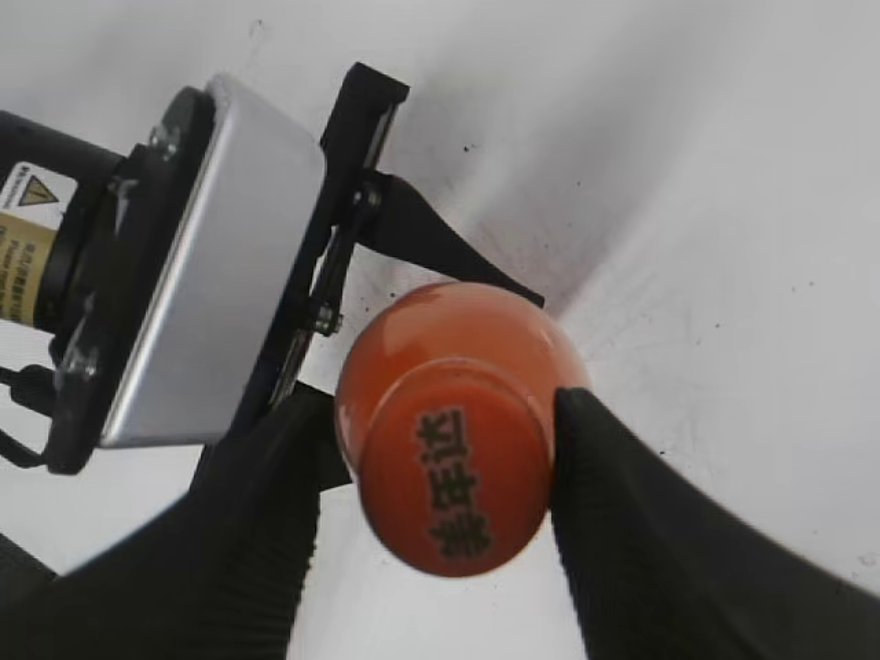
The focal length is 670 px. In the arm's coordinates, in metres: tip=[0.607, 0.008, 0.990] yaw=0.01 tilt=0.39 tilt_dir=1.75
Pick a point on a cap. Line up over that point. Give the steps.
Cap: pixel (454, 469)
Going straight down, the gripper lands at: (436, 446)
Error right in the image ≈ 0.003 m
Error up in the image ≈ 0.002 m
Image right, in the arm's axes = (cos(yaw), sin(yaw)) = (cos(0.01), sin(0.01)) = (1.000, 0.010)
Image up, in the arm's axes = (-sin(yaw), cos(yaw)) = (-0.010, 1.000)
Move = error right * image right + error up * image up = 0.003 * (1.000, 0.010) + 0.002 * (-0.010, 1.000) = (0.003, 0.002) m
New position = tip + move = (0.607, 0.008) + (0.003, 0.002) = (0.610, 0.010) m
Distance to move = sqrt(0.003^2 + 0.002^2) = 0.004 m
Lined up to begin with (within 0.02 m)? 0.004 < 0.02, so yes
